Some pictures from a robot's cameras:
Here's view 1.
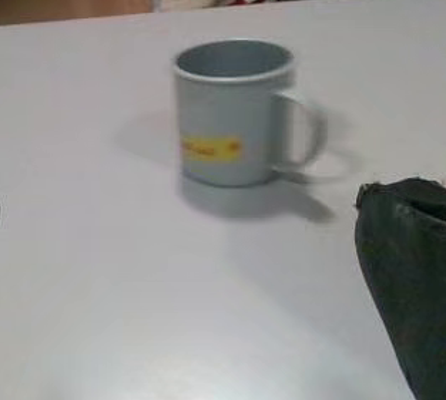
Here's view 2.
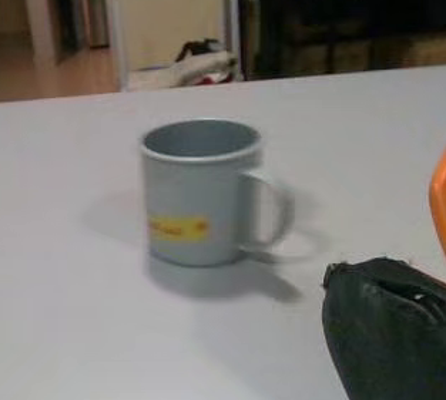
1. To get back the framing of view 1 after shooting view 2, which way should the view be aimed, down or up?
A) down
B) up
A) down
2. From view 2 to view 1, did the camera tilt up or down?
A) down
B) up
A) down
